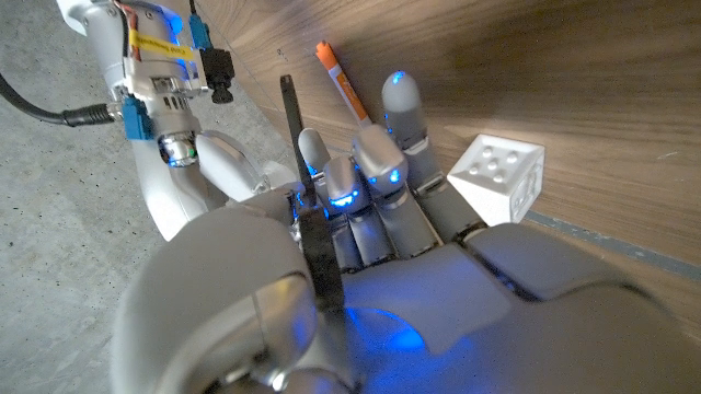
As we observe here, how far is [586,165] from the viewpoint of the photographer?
18.0cm

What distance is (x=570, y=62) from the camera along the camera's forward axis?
14.3cm

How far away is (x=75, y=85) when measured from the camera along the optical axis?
2.170 ft

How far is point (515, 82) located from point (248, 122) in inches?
34.41

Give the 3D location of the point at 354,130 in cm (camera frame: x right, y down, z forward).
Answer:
(1.6, -11.8, 43.1)

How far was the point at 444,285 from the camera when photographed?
0.204 feet

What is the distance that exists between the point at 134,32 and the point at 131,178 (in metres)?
0.788

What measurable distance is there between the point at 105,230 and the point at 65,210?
104 millimetres

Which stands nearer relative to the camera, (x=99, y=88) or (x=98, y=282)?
(x=99, y=88)

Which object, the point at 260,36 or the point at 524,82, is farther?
the point at 260,36

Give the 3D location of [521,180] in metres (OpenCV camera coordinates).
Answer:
(0.137, -0.017, 0.189)

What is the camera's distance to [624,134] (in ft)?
0.489

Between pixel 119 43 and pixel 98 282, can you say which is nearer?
pixel 119 43

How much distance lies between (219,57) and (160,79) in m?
0.053

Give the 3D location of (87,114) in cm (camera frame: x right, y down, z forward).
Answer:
(-22.0, -7.0, 20.8)

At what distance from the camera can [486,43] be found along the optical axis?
0.552 feet

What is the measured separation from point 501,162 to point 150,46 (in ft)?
0.967

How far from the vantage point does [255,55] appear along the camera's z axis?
508 millimetres

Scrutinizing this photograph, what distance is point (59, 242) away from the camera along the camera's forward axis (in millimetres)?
732

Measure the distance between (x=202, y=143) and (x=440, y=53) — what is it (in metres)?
0.204

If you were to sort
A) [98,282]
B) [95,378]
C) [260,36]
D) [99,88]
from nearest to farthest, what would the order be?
1. [260,36]
2. [99,88]
3. [98,282]
4. [95,378]

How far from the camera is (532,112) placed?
180 mm

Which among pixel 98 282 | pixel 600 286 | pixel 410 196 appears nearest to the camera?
pixel 600 286
